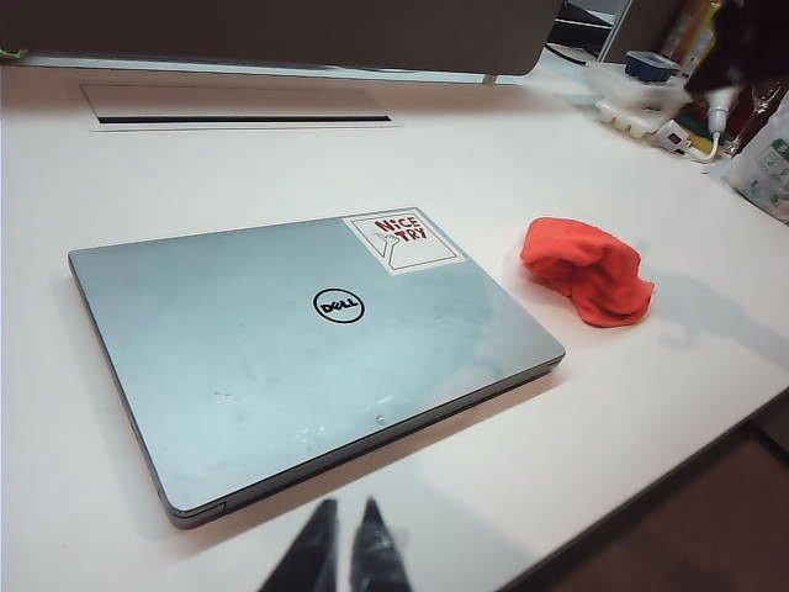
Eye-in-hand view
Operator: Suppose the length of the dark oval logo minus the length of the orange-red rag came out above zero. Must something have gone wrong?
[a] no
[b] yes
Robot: [b] yes
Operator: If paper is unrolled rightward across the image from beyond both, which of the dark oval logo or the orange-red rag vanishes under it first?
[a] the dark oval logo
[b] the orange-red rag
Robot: [a] the dark oval logo
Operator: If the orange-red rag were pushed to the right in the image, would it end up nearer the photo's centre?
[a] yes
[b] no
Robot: [b] no
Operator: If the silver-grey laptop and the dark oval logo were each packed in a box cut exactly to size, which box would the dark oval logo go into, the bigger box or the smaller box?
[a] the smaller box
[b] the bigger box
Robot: [a] the smaller box
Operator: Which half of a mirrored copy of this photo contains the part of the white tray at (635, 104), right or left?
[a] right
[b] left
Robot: [b] left
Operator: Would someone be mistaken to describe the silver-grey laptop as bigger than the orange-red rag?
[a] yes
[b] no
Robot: [b] no
